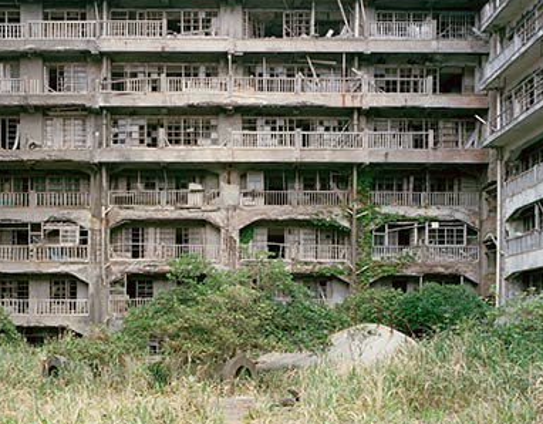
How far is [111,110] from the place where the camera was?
101 ft

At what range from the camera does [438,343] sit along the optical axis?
15045 millimetres

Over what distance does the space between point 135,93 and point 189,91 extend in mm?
2255

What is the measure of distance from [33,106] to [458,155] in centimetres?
1791

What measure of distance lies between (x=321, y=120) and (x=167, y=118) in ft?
22.4

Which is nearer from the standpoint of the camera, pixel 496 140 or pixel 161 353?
pixel 161 353

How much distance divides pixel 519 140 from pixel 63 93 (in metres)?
18.7

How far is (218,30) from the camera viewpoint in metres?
31.9

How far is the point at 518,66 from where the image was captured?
2891 cm

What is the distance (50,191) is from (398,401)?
23.8m

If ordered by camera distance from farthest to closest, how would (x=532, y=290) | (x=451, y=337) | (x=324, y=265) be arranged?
1. (x=324, y=265)
2. (x=532, y=290)
3. (x=451, y=337)

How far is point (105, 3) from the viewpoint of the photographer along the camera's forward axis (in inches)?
1221

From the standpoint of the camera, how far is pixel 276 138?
31459mm

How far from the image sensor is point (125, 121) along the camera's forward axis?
32.0m

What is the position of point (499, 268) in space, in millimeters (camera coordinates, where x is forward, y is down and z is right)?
(29575, 2168, 8906)

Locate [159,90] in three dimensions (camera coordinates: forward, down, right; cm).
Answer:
(3159, -526, -483)

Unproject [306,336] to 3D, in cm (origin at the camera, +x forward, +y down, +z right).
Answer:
(2015, 333, 92)

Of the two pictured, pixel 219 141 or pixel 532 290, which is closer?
pixel 532 290

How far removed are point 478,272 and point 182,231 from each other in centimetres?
1258

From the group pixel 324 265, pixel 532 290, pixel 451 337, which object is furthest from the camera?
pixel 324 265

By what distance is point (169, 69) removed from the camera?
32.4m

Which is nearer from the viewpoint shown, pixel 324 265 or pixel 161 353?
pixel 161 353

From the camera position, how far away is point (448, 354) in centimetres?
1385
